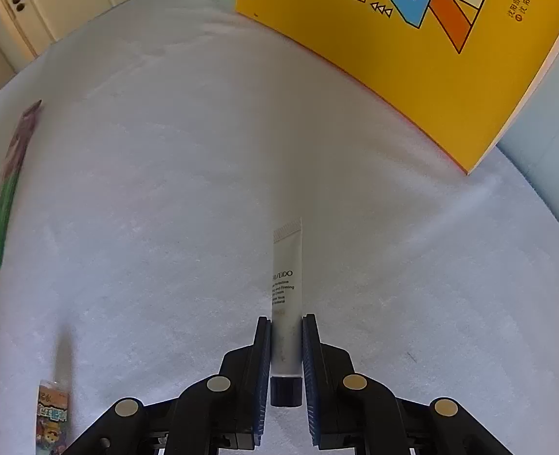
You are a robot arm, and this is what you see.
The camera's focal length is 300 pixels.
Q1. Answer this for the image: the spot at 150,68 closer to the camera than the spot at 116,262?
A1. no

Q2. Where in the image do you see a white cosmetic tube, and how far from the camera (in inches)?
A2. 288,296, 4.9 inches

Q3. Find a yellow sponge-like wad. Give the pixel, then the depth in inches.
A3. I can't tell, because I don't see any yellow sponge-like wad.

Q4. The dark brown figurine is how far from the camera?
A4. I don't see a dark brown figurine.

